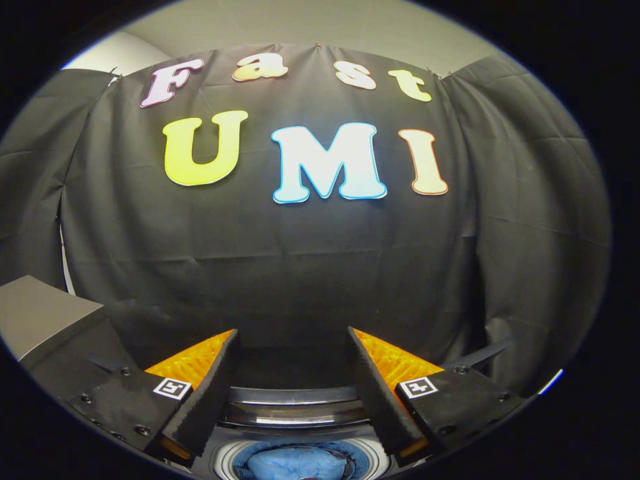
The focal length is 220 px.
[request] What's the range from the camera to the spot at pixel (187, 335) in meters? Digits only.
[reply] 0.609
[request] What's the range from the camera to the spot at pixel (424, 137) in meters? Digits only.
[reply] 0.673
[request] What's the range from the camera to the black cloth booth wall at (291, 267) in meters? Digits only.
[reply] 0.658
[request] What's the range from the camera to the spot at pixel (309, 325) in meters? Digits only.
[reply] 0.676
